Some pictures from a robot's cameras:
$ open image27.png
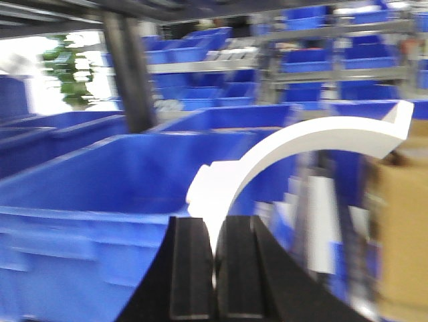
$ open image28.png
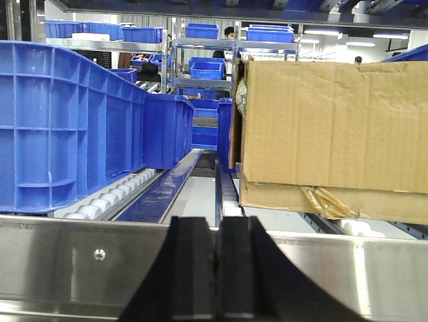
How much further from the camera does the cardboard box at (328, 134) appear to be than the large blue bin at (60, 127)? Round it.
0.08 m
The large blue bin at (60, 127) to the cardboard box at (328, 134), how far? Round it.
0.30 m
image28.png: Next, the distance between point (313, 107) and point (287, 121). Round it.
0.04 m
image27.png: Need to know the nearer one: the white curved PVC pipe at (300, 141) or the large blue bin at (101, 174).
the white curved PVC pipe
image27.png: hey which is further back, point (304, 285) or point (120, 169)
point (120, 169)
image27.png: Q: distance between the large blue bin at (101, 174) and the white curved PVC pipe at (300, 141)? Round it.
0.58 m
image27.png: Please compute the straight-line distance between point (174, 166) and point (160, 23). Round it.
0.54 m
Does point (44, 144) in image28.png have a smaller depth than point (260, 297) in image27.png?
no
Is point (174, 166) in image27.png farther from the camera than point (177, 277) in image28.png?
yes
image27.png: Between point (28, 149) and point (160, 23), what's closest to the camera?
point (28, 149)
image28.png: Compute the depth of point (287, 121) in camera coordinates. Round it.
0.42 m
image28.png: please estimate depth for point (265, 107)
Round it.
0.42 m
